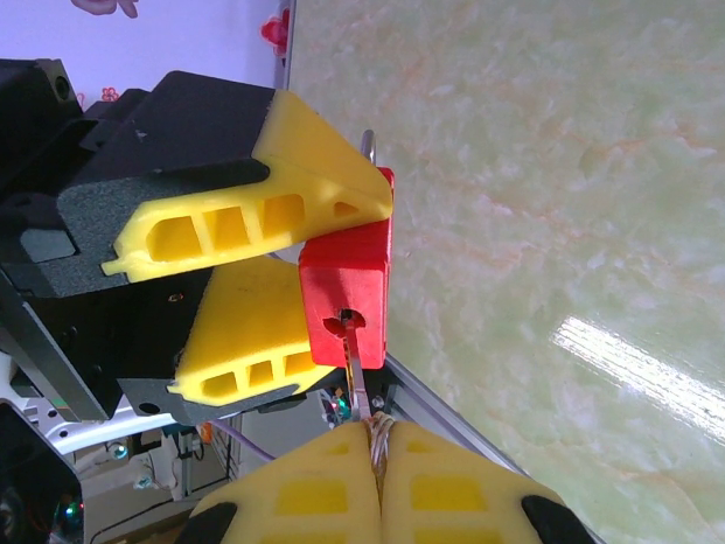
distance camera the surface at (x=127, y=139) The surface at (x=127, y=139) sits about 9.5 cm away.
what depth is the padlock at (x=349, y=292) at I'd say 10.8 cm.
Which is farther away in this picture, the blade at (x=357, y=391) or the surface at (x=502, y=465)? The surface at (x=502, y=465), I'd say.
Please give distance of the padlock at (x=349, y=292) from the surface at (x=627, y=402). I'd say 26.4 cm.
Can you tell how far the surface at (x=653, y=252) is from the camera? Close to 26.8 cm.
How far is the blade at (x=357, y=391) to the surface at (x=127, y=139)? Approximately 7.2 cm.
